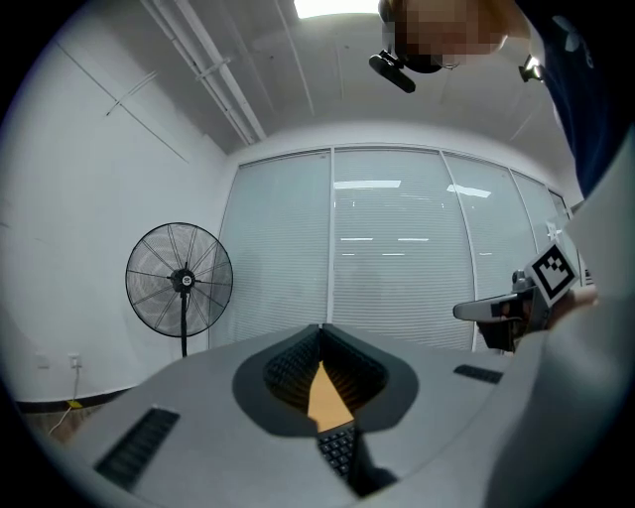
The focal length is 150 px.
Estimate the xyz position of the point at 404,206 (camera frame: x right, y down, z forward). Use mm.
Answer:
(648, -355, 1028)

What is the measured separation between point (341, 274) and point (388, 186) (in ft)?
2.644

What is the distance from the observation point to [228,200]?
4.476 feet

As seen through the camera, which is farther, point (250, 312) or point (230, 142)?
point (230, 142)

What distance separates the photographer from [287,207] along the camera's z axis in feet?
3.962

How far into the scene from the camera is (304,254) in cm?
108.5

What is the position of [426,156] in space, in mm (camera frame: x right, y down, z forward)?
(1013, -925, 1095)

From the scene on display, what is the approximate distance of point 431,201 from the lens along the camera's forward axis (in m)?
0.993

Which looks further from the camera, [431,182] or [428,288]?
[431,182]

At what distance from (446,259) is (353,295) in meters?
0.727

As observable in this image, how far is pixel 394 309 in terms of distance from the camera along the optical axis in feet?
2.897

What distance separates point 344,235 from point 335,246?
104 mm

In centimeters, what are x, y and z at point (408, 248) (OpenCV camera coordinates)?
(61.9, -3.3, 95.6)

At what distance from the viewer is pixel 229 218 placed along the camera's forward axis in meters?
1.302

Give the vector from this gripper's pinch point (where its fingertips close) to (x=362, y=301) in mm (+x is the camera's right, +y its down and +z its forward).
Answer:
(275, 262, 826)

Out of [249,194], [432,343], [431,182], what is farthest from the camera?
[249,194]

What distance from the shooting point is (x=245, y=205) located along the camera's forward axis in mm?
1301

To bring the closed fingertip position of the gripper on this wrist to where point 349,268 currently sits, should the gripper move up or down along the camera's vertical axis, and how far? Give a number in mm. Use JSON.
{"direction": "down", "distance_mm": 50}

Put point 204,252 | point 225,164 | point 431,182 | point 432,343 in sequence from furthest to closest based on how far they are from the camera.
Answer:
point 225,164
point 431,182
point 204,252
point 432,343

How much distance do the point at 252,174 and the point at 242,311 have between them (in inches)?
52.88

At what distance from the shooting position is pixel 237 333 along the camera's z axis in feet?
3.354

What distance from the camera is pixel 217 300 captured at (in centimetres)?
94.3

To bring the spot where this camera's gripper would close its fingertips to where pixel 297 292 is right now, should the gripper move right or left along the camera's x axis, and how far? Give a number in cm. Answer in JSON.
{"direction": "left", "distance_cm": 16.6}

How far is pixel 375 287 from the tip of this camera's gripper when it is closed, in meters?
0.922

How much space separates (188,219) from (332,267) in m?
1.331

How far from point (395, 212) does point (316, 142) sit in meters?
1.075

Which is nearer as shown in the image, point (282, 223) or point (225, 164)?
point (282, 223)
